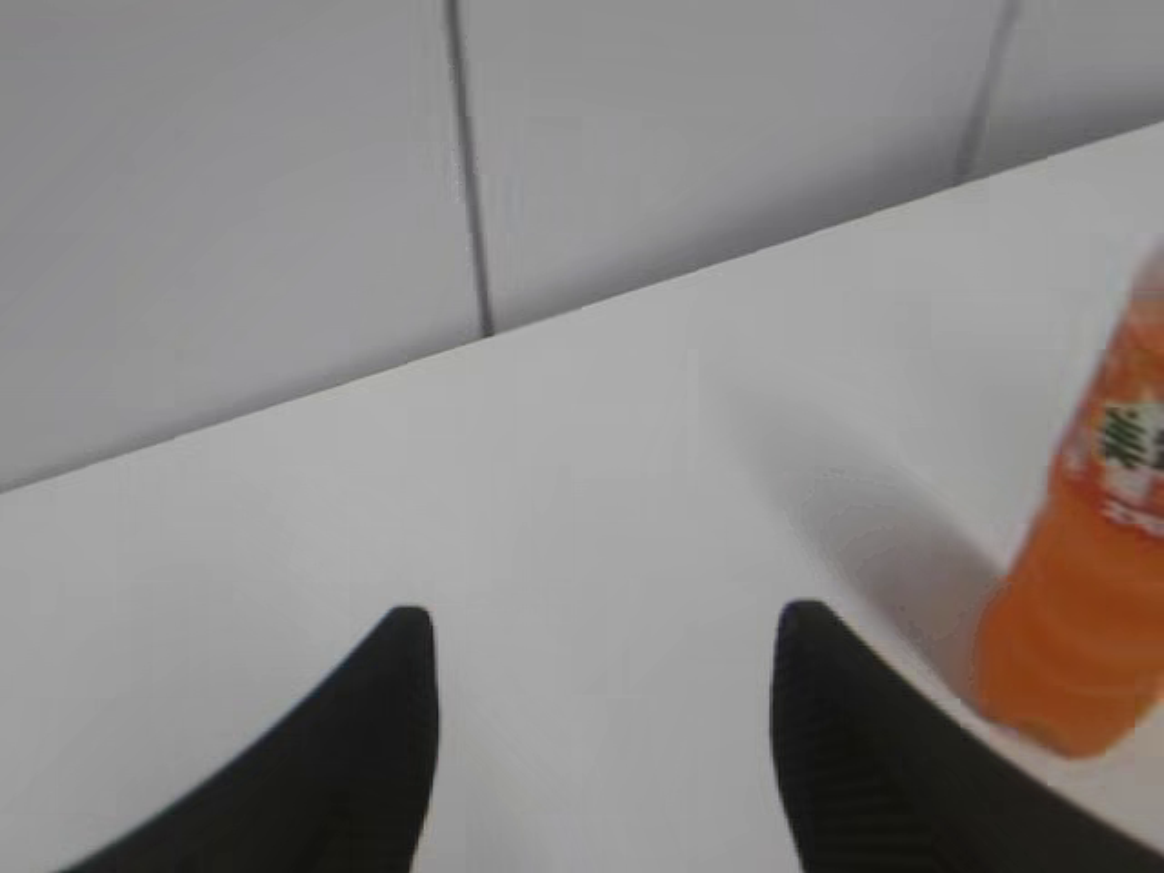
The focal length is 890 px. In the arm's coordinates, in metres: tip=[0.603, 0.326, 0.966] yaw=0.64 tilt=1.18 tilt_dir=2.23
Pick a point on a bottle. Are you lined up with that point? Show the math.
Bottle: pixel (1068, 646)
Going straight down, the gripper lands: below the picture
Offset right in the picture ≈ 0.144 m
Offset up in the picture ≈ 0.096 m
Picture right, in the arm's axes = (cos(yaw), sin(yaw)) = (cos(0.64), sin(0.64)) = (0.802, 0.597)
Picture up, in the arm's axes = (-sin(yaw), cos(yaw)) = (-0.597, 0.802)
Move = offset right · picture right + offset up · picture up = 0.144 · (0.802, 0.597) + 0.096 · (-0.597, 0.802) = (0.058, 0.163) m
Goal = tip + move = (0.603, 0.326) + (0.058, 0.163) = (0.661, 0.489) m
Distance to move = √(0.058² + 0.163²) = 0.173 m
Lined up (within 0.02 m)? 0.173 ≥ 0.02, so no
